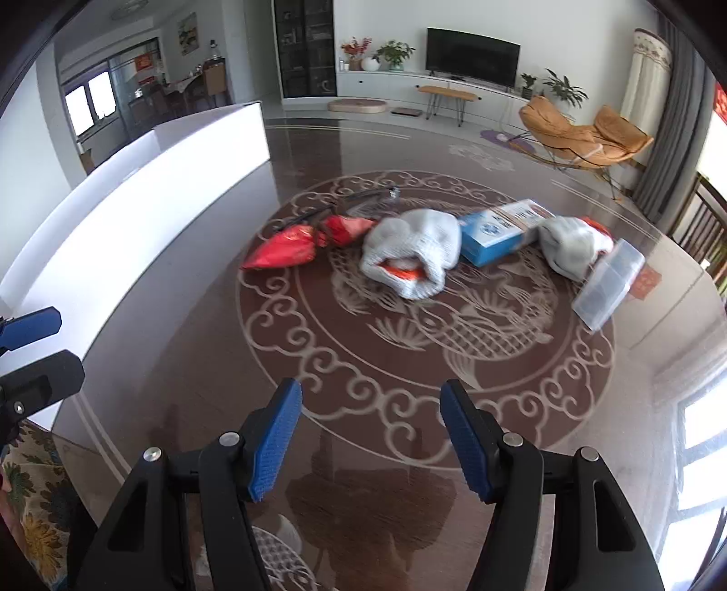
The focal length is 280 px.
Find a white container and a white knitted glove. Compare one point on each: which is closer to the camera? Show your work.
White container: at (604, 280), depth: about 15.7 cm
White knitted glove: at (425, 234), depth: about 18.6 cm
Depths: 15.7 < 18.6
Closer: white container
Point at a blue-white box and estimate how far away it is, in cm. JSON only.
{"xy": [495, 232], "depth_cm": 21.1}
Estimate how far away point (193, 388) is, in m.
0.163
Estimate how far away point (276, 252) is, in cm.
19.9
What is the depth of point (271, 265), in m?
0.202
